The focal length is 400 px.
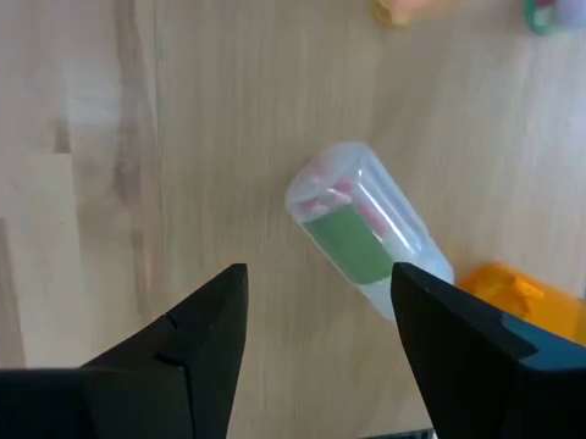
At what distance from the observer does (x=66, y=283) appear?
0.284 metres

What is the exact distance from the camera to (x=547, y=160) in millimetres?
173

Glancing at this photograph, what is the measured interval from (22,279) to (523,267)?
314 millimetres

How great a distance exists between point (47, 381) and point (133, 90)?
0.263 meters

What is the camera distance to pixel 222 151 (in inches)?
5.61

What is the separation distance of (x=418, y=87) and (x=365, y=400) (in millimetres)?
140

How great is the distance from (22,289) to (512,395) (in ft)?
1.032

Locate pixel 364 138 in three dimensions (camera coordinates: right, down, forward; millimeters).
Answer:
(28, -31, 152)

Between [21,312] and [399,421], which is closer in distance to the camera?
[399,421]

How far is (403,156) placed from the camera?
158 millimetres

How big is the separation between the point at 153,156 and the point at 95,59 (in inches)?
2.78

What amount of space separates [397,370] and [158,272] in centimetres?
19.0

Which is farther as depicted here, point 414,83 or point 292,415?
point 292,415

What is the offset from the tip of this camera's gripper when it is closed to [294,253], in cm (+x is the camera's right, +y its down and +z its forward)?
(-0.9, -0.4, 4.9)

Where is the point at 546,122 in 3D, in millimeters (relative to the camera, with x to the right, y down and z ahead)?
(109, -42, 168)

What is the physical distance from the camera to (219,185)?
14.5 cm

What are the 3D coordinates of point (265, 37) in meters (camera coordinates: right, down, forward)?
(-0.009, -0.063, 0.135)

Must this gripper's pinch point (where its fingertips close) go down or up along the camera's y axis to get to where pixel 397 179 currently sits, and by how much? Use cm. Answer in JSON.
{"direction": "up", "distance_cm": 3.4}

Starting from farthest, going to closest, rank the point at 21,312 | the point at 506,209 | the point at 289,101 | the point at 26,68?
the point at 21,312
the point at 26,68
the point at 506,209
the point at 289,101

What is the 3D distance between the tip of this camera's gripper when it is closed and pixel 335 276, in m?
0.056

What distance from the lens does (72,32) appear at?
0.246 meters

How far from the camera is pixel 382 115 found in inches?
5.96

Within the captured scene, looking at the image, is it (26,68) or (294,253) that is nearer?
(294,253)

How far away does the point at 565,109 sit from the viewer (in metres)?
0.168

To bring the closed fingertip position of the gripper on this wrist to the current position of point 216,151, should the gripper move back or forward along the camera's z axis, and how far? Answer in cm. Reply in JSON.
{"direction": "forward", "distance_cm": 3.3}

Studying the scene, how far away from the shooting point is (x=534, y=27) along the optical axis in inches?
5.99

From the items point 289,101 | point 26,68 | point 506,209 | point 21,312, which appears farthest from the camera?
point 21,312
